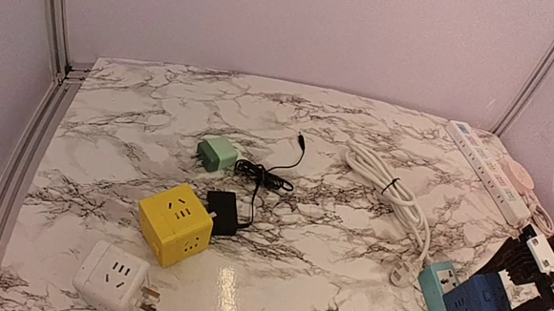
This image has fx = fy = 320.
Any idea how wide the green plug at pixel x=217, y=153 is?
I'd estimate 57 millimetres.
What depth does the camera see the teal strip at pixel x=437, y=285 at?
It's about 360 millimetres away.
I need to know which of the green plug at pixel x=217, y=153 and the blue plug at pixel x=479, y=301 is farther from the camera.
I'd go with the green plug.
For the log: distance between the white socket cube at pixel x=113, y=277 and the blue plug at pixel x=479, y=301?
roughly 404 millimetres
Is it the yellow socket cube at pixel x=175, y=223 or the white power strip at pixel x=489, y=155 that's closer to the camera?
Looks like the yellow socket cube.
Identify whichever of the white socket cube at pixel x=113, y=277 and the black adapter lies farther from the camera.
The black adapter, I'd say.
